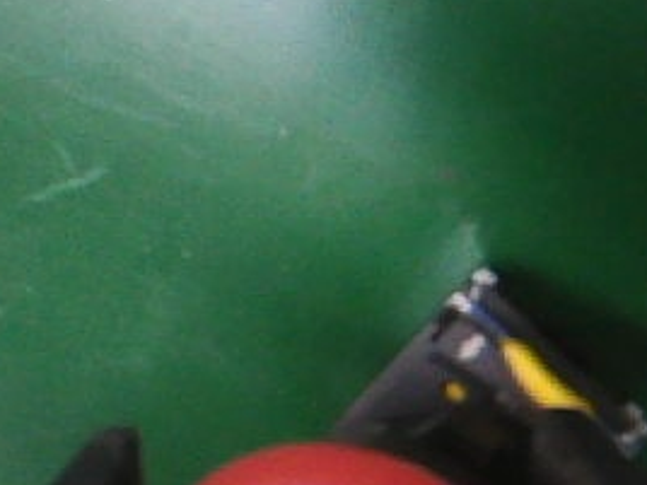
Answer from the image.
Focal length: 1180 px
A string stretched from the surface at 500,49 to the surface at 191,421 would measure 2.9 inches.
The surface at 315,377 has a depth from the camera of 7.1 inches.
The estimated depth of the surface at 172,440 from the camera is 7.3 inches.
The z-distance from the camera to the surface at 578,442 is 4.2 inches.
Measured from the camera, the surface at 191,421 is 7.3 inches away.
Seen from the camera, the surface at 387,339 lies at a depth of 7.0 inches.
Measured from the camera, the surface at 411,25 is 6.5 inches away.
